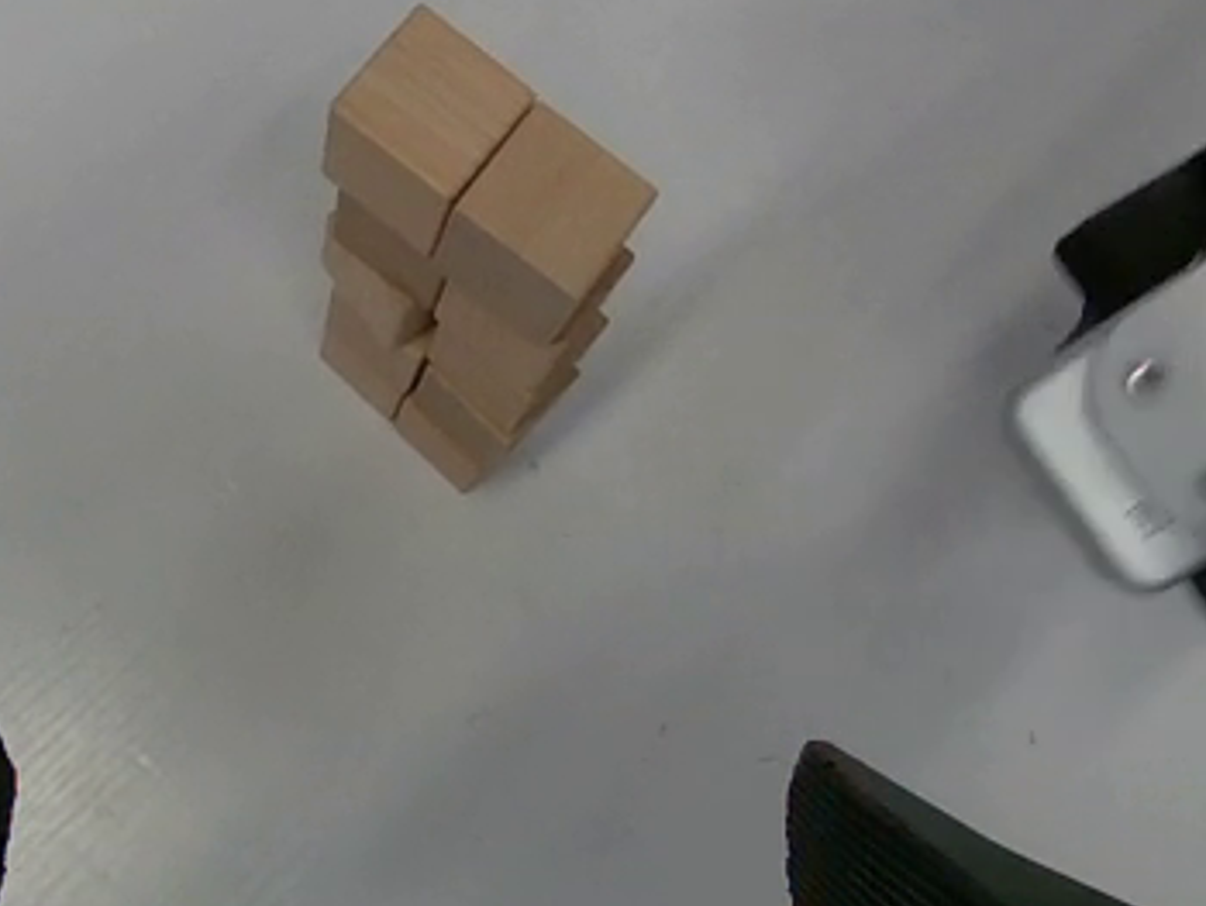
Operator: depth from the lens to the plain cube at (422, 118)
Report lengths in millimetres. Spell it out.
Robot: Two hundred sixty-one millimetres
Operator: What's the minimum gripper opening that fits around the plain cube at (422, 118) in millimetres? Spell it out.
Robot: Twenty-nine millimetres
